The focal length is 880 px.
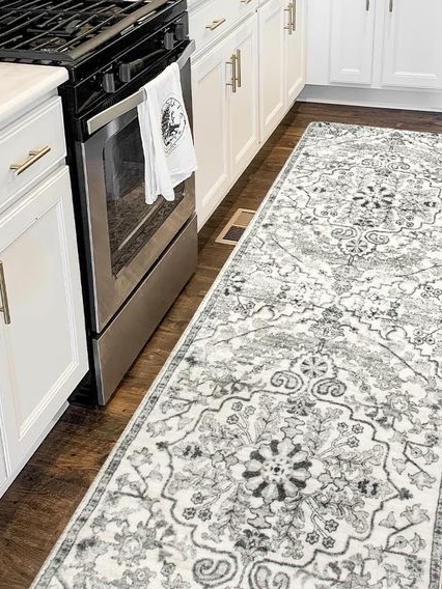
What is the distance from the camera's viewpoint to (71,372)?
2.18m

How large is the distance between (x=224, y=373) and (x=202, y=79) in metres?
1.02

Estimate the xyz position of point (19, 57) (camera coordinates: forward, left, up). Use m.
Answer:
(1.95, 0.46, 0.54)

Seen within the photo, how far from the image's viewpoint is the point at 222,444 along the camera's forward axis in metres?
2.22

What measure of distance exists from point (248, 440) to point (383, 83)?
106 inches

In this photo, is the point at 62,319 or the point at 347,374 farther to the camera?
the point at 347,374

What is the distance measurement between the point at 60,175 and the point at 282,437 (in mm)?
855

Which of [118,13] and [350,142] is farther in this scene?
[350,142]

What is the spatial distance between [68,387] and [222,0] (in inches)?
60.0

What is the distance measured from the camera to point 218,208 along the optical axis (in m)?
3.53

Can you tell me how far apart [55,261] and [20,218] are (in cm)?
22

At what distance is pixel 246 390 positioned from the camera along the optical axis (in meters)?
2.42

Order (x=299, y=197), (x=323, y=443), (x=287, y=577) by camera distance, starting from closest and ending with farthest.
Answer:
1. (x=287, y=577)
2. (x=323, y=443)
3. (x=299, y=197)

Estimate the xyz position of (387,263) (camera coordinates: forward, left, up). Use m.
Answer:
(3.05, -0.57, 0.11)

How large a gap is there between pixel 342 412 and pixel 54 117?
106cm

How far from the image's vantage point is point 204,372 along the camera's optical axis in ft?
8.18

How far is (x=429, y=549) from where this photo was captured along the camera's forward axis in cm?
192

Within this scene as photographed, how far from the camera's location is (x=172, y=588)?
1823 mm

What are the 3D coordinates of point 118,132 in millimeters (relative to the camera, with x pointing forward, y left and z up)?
(2195, 258, 409)

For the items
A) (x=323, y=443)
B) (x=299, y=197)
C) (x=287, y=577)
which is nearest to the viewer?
(x=287, y=577)

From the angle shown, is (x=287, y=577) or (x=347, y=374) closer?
(x=287, y=577)

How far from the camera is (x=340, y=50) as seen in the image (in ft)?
14.4

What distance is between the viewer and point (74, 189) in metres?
2.07
